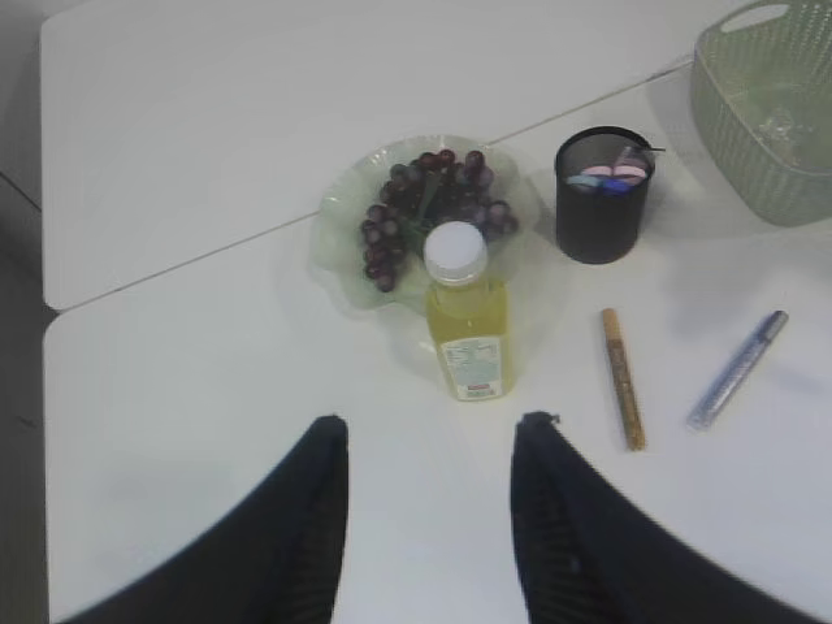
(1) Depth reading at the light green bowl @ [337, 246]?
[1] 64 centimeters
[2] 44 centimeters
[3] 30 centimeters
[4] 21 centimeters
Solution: [1]
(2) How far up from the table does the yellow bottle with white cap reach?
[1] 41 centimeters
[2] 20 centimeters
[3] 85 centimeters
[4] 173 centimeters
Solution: [2]
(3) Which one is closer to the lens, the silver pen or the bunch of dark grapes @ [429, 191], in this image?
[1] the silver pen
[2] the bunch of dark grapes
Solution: [1]
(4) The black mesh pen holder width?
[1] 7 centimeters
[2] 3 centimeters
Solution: [1]
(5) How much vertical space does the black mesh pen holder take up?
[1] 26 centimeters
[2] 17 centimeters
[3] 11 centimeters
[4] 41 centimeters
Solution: [3]
